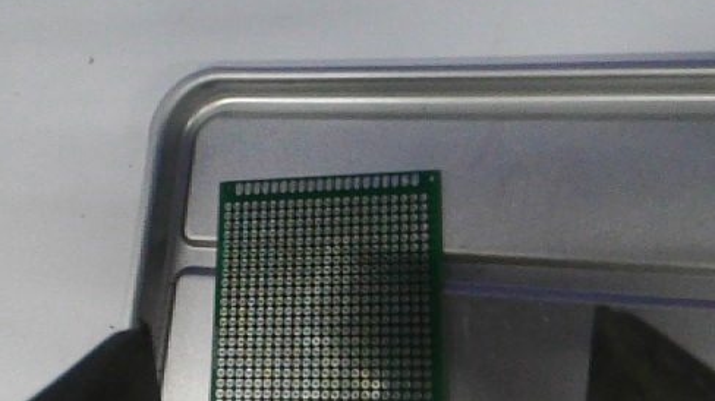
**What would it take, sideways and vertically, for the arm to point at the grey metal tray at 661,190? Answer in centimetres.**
Right by 6.9 cm, up by 0.6 cm

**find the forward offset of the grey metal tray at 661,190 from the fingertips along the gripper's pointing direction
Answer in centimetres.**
6.5 cm

